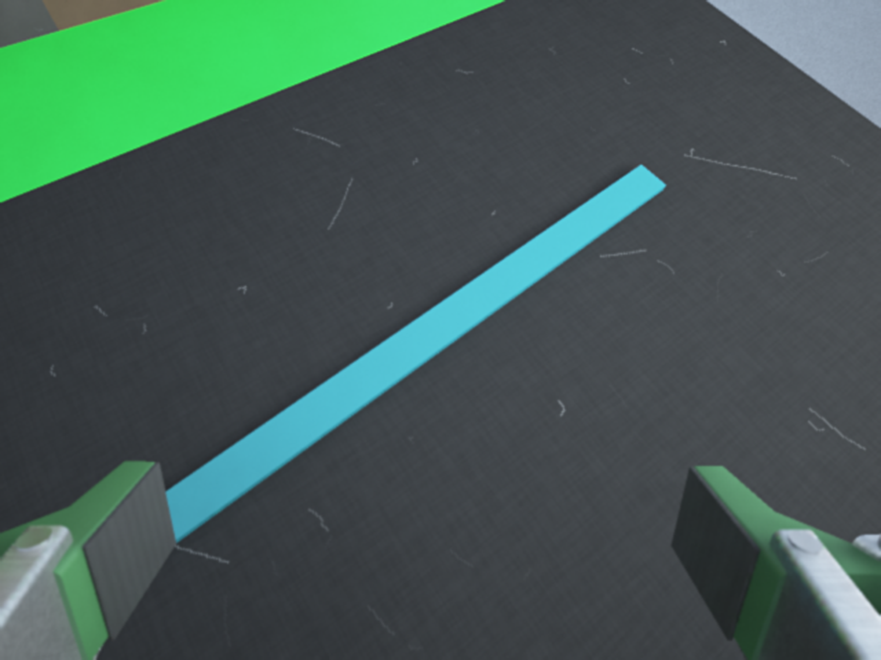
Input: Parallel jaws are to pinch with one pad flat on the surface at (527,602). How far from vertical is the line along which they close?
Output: 0 deg
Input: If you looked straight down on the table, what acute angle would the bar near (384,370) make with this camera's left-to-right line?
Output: 39 deg
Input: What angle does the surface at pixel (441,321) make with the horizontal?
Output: 0 deg
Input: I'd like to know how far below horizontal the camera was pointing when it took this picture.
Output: 65 deg
